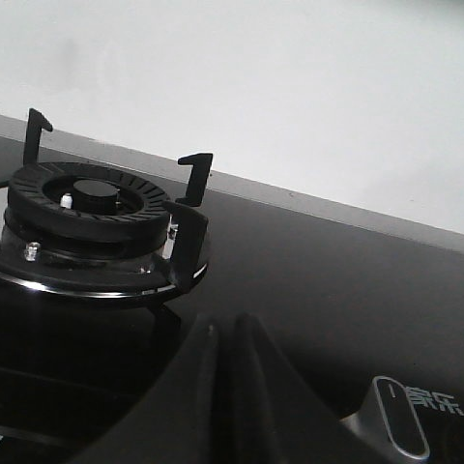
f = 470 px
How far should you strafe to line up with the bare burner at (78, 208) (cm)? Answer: Measured sideways from the fingers, the position of the bare burner at (78, 208) is 9.9 cm to the left.
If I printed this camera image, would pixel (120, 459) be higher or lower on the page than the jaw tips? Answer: Pixel (120, 459) is lower in the camera image.
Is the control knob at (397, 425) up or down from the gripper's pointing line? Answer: To aim directly at the control knob at (397, 425), the end effector must shift, in its own frame, down.
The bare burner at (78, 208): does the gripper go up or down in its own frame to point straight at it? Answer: In the end effector's frame, the vertical direction toward the bare burner at (78, 208) is down.
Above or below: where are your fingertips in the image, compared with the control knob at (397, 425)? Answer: The fingertips appear above the control knob at (397, 425) in the image.
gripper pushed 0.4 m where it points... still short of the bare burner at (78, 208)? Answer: No
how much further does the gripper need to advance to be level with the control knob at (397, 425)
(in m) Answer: Counting only the direction the gripper points, the control knob at (397, 425) is ahead of the jaw tips by 0.045 m.
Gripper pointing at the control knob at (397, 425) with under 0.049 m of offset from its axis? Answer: No
